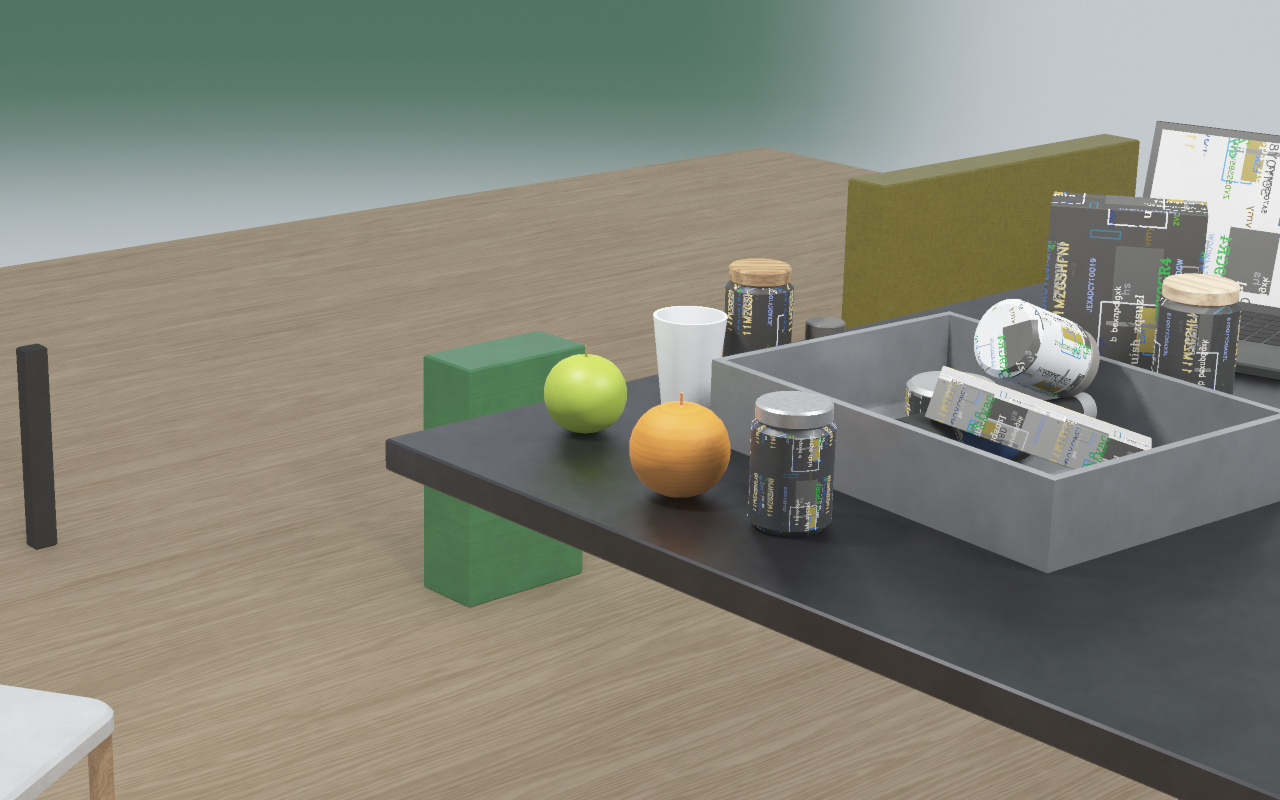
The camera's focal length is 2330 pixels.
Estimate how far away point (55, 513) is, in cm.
440.0
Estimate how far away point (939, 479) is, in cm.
186.2
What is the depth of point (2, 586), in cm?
421.5
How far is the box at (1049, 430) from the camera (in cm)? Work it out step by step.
True size ≈ 16.1 cm
Endpoints: (934, 391), (1121, 456)
Size in the image = √((1121 − 934)² + (456 − 391)²) = 198 px
Distance from the camera = focal length × true size / size in the image = 2330 × 16.1 / 198 = 189.5 cm
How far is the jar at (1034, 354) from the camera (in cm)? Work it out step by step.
True size ≈ 6.8 cm
Endpoints: (1022, 386), (1051, 313)
Size in the image = √((1051 − 1022)² + (386 − 313)²) = 79 px
Distance from the camera = focal length × true size / size in the image = 2330 × 6.8 / 79 = 200.6 cm
